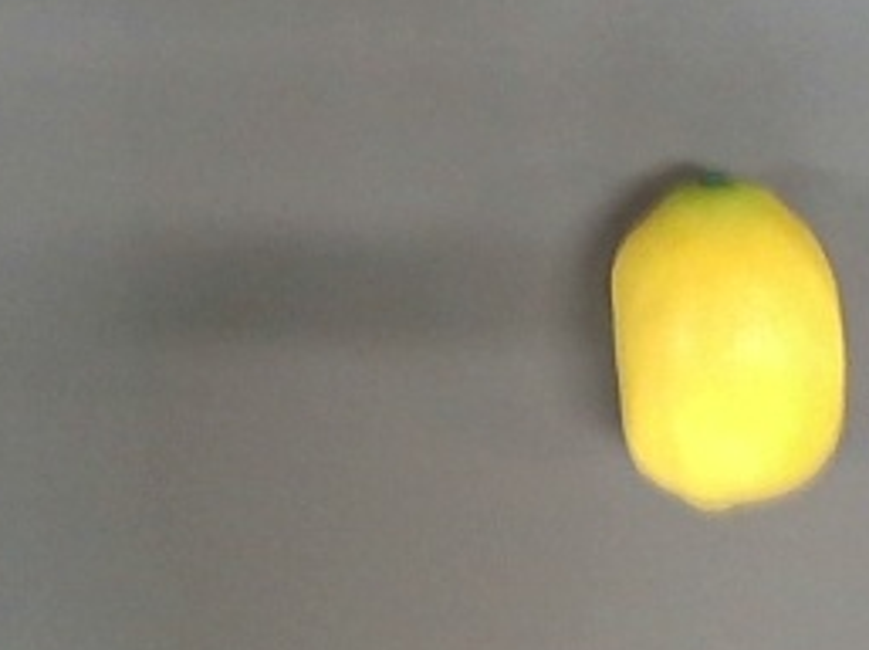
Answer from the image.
<question>Is the lemon less wide than 2.6 cm?</question>
<answer>No</answer>
<question>Centring the lemon horizontally in the frame: does it need to travel right or left?</question>
<answer>left</answer>
